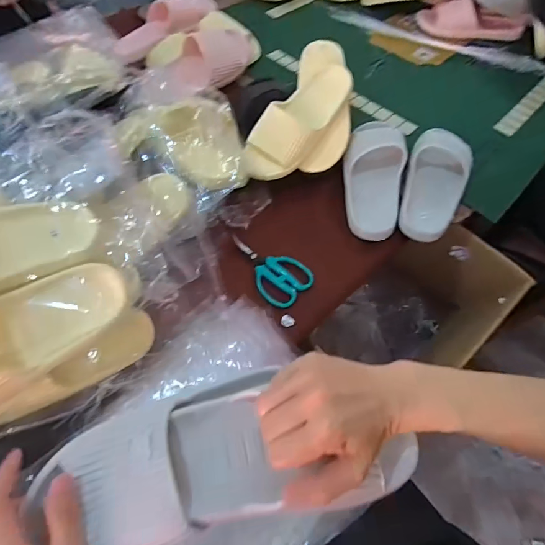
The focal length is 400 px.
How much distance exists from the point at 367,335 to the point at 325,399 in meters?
0.80

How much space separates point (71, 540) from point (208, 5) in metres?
1.09

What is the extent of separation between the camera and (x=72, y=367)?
1.485ft

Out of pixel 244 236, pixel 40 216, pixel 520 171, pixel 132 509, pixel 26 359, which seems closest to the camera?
pixel 132 509

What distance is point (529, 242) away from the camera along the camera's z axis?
81.9 centimetres

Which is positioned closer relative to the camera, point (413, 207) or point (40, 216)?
point (40, 216)

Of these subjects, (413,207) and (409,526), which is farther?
(413,207)

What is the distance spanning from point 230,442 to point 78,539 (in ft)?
0.42

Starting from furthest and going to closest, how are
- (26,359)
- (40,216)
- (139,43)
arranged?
(139,43) > (40,216) > (26,359)

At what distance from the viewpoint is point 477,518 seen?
0.94 meters

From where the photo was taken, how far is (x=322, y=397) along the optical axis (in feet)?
0.88

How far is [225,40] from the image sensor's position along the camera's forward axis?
0.85 metres

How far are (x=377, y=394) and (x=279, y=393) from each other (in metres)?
0.07

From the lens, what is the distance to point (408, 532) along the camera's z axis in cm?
51.3

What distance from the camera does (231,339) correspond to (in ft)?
1.88

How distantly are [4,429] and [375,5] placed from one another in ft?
4.45

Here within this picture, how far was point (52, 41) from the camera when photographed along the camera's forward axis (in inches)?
39.99

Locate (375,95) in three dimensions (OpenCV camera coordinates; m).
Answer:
(0.276, -0.472, 1.058)

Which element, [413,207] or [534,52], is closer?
[413,207]

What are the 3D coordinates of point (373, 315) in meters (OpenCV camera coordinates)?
(0.266, 0.114, 1.043)

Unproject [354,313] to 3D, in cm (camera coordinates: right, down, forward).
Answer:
(21.8, 10.8, 104.8)

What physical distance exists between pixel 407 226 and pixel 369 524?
0.45m

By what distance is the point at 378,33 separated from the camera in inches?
42.18
